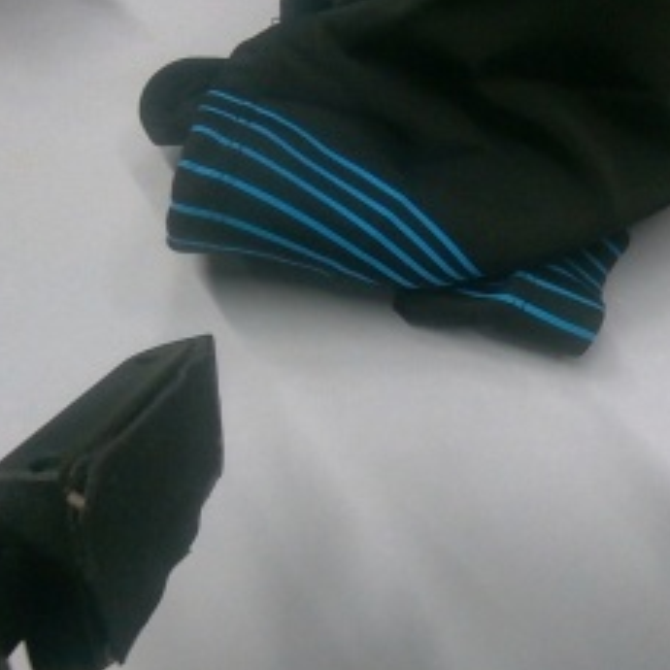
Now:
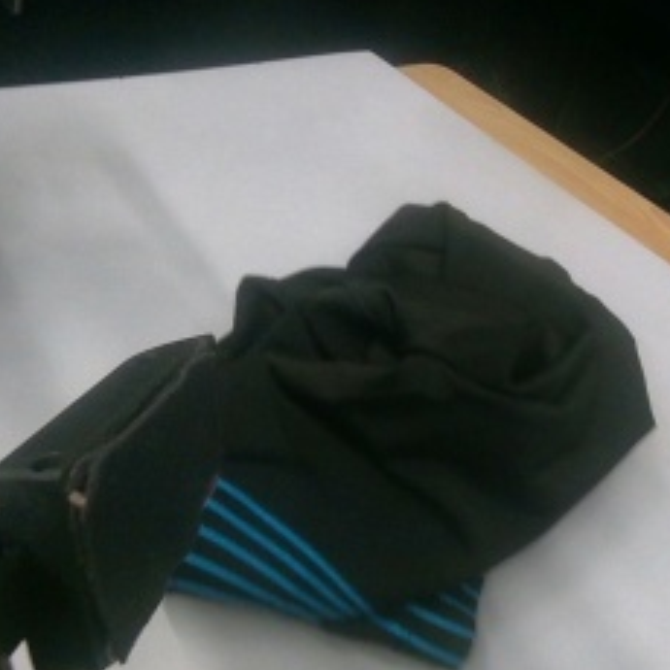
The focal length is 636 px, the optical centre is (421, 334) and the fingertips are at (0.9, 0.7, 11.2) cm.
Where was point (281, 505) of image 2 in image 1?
[349, 145]
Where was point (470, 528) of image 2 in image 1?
[599, 172]
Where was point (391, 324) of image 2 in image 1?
out of view
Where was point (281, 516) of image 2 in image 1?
[351, 157]
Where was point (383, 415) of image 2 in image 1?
[463, 12]
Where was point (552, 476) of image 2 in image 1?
out of view
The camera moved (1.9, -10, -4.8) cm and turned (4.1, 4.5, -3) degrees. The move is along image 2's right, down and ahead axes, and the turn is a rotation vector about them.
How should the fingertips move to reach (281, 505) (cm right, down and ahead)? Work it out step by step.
Same point in image 1: (349, 145)
Lens distortion: small
Without the rotation = (349, 145) rotated by (-4.1, -4.5, 3) degrees = (308, 187)
Disparity in y = 187 − 505 = -318 px
Pixels from centre = 187 − 334 = -147 px
Depth = (focal length × move down − pixels from centre × move ahead) ÷ disparity = (636 × (-10) − (-147) × (-4.8)) ÷ (-318) = (-6360 − 705.6) ÷ (-318) = -7065.6 ÷ (-318) = 22.2 cm
Right of the camera = (x − centre x) × depth ÷ focal length = (281 − 421) × 22.2 ÷ 636 = -4.9 cm
Down from the camera = (y − centre y) × depth ÷ focal length = (505 − 334) × 22.2 ÷ 636 = 6.0 cm
From the fingertips = (right, down, depth) − fingertips = (-4.9, 6.0, 22.2) − (0.9, 0.7, 11.2) = (-5.8, 5.3, 11.0) cm
Between the fingers? no
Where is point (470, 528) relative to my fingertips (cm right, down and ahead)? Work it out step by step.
Same point in image 1: (599, 172)
Lens distortion: small
Without the rotation = (599, 172) rotated by (-4.1, -4.5, 3) degrees = (551, 230)
Disparity in y = 230 − 528 = -298 px
Pixels from centre = 230 − 334 = -104 px
Depth = (focal length × move down − pixels from centre × move ahead) ÷ disparity = (636 × (-10) − (-104) × (-4.8)) ÷ (-298) = (-6360 − 499.2) ÷ (-298) = -6859.2 ÷ (-298) = 23.0 cm
Right of the camera = (x − centre x) × depth ÷ focal length = (470 − 421) × 23.0 ÷ 636 = 1.8 cm
Down from the camera = (y − centre y) × depth ÷ focal length = (528 − 334) × 23.0 ÷ 636 = 7.0 cm
From the fingertips = (right, down, depth) − fingertips = (1.8, 7.0, 23.0) − (0.9, 0.7, 11.2) = (0.9, 6.3, 11.8) cm
Between the fingers? no
